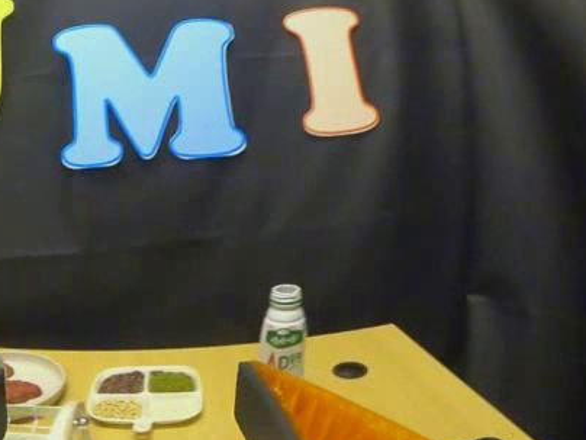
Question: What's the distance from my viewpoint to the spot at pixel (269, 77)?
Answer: 92.1 centimeters

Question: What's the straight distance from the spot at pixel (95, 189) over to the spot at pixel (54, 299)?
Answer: 26.4 centimeters

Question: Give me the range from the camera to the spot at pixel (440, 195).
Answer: 105.2 centimeters

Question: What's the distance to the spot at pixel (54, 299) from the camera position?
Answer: 82.4 centimeters

